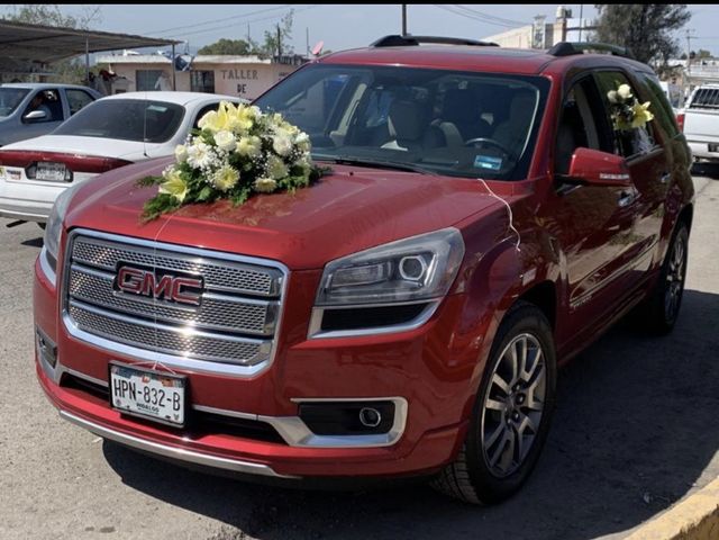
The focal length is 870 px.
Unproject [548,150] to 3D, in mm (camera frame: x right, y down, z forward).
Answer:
(908, -574, 4191)

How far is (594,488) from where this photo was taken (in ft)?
13.1

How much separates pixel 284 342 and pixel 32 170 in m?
5.78

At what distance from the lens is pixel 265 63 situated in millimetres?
48969

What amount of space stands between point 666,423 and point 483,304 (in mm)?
2077

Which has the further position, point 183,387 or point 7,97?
point 7,97

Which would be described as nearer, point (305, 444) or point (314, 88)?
point (305, 444)

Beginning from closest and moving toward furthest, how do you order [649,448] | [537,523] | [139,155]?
[537,523]
[649,448]
[139,155]

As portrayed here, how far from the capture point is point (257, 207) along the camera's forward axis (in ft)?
11.1

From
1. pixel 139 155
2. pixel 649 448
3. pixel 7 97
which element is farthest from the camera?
pixel 7 97

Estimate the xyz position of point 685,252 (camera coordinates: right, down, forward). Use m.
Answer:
(2.51, -0.13, 6.71)

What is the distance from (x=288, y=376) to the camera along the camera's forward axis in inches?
120

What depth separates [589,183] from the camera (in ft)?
13.6

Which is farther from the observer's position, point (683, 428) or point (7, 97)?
point (7, 97)

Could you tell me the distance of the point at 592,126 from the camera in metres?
4.91

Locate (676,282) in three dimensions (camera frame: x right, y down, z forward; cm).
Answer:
(237, 10, 652)

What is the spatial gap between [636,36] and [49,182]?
1988 inches

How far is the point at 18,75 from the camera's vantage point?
2573 centimetres

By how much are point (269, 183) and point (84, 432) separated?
1.69m

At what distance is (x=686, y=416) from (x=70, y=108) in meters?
11.4

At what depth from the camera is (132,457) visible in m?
4.04

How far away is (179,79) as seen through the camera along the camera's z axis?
5156 centimetres

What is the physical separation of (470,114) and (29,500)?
274cm
